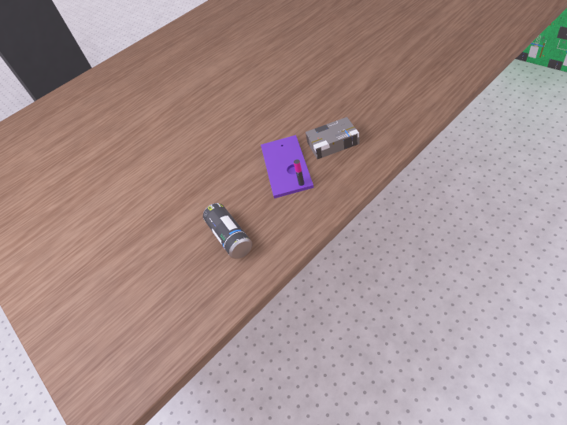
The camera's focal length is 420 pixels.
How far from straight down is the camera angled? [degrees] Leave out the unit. 41
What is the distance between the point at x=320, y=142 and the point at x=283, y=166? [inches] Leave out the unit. 4.0
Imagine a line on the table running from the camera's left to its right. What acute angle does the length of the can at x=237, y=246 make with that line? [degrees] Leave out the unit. 57
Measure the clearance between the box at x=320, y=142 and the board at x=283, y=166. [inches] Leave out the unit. 0.9
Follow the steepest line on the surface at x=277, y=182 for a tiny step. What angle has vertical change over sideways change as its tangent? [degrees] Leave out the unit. 0
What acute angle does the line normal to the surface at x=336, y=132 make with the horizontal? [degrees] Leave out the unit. 90
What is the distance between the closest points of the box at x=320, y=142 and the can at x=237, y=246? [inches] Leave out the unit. 10.0
